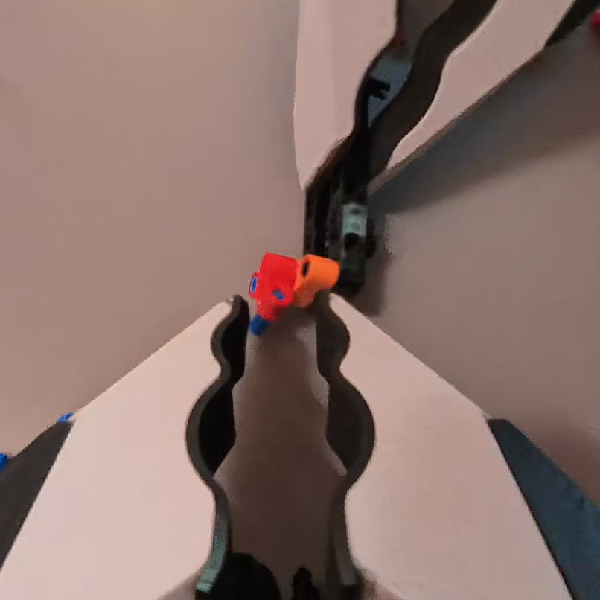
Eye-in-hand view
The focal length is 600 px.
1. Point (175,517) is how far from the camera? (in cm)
Looks like 7.5 cm.
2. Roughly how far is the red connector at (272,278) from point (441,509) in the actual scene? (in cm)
Best guess: 9.2 cm.
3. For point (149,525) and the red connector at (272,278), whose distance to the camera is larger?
The red connector at (272,278).
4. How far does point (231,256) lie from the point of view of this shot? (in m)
0.181 m from the camera.
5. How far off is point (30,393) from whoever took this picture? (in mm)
About 156 mm from the camera.
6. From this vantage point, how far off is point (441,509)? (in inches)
Maybe 3.0 in.
